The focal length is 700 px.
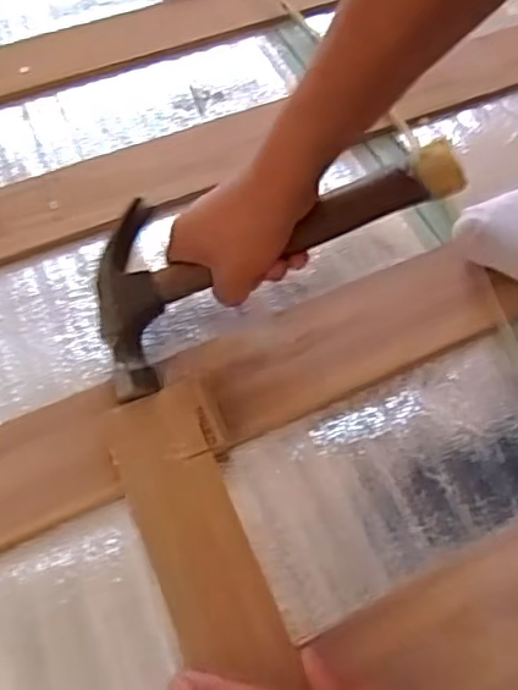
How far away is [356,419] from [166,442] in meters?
0.138

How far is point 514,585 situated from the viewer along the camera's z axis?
0.472 m

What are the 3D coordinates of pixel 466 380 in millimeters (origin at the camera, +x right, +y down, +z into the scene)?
(154, 22, 549)

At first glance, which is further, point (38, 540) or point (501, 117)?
point (501, 117)

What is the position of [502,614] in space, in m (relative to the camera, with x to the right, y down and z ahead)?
(0.143, 0.155, 0.465)

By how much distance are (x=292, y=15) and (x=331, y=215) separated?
381 mm

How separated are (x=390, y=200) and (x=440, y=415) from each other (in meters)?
0.162

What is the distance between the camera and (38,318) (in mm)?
562

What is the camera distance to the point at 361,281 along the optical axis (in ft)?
1.877

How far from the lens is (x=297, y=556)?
1.597 ft

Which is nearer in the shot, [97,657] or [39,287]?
[97,657]

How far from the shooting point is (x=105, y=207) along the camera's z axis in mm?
609

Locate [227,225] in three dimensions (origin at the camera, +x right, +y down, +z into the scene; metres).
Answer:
(-0.021, -0.080, 0.455)

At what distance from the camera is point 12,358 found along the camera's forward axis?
545mm

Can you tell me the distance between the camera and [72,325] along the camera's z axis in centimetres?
55.9

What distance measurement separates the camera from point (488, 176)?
0.647m

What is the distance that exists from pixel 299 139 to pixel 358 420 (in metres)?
0.216

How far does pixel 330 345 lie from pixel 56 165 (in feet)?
1.015

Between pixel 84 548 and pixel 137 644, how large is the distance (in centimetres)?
6.5

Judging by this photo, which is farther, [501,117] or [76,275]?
[501,117]

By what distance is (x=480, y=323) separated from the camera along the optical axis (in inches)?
22.53

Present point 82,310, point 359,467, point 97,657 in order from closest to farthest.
1. point 97,657
2. point 359,467
3. point 82,310

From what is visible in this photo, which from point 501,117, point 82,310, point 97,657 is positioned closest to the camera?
point 97,657
